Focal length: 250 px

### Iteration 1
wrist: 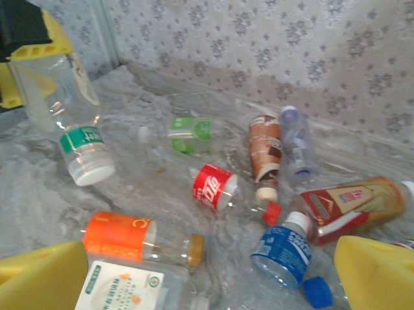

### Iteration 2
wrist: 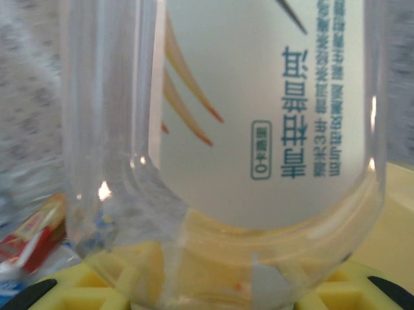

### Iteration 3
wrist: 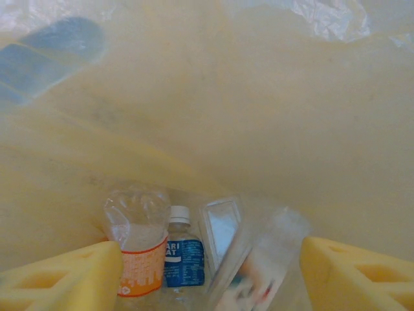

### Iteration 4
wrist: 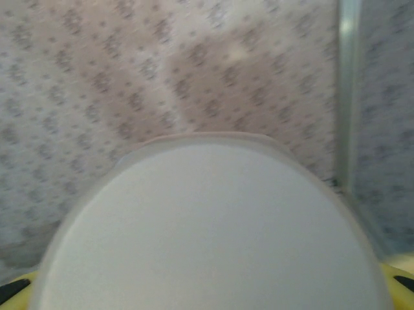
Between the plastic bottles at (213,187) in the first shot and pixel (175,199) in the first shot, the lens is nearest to the plastic bottles at (213,187) in the first shot.
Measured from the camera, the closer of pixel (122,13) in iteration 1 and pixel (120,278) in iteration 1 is pixel (120,278) in iteration 1.
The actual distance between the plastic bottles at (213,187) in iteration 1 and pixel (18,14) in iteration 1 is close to 28.1 cm.
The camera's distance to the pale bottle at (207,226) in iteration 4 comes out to 6.6 cm.
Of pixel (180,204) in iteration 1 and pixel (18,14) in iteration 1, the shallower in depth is pixel (18,14) in iteration 1.
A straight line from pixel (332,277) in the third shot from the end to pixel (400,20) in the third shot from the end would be 30.0 cm long.
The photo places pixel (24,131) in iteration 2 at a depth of 59.5 cm.
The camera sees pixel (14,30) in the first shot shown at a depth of 21.1 cm.
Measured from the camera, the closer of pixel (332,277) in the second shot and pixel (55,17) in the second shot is pixel (332,277) in the second shot.
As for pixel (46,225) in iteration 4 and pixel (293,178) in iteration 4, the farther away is pixel (46,225) in iteration 4.
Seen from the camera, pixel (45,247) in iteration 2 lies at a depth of 45.2 cm.
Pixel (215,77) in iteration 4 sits 58.4 cm from the camera.
